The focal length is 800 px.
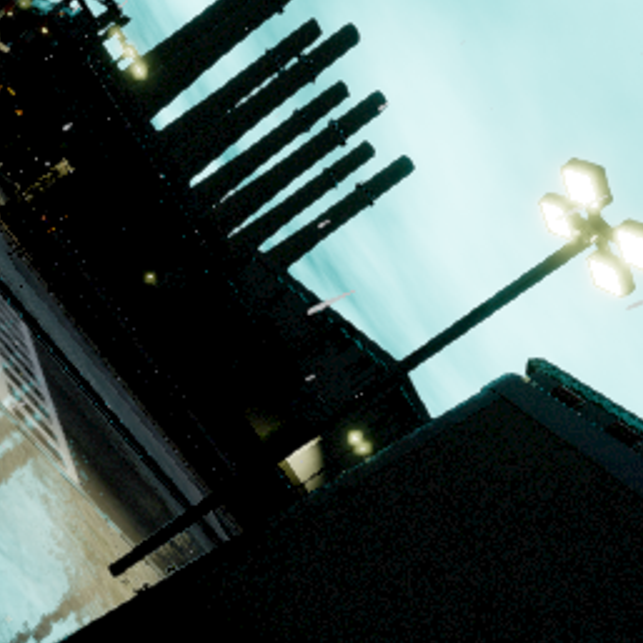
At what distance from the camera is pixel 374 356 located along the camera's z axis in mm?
64497

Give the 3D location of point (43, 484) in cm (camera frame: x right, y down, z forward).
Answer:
(-477, 274, 1286)

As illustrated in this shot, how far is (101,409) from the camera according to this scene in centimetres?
2711

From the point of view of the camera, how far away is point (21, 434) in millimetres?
13724

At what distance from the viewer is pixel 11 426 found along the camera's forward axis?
13.4 metres

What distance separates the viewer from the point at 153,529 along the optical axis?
2133cm

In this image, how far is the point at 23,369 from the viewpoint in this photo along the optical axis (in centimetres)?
1949

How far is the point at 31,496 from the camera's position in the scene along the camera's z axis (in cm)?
1168

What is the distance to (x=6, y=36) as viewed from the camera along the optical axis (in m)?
69.0

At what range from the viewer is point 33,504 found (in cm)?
1154

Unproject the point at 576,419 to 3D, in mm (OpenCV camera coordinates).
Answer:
(870, 382, 3155)
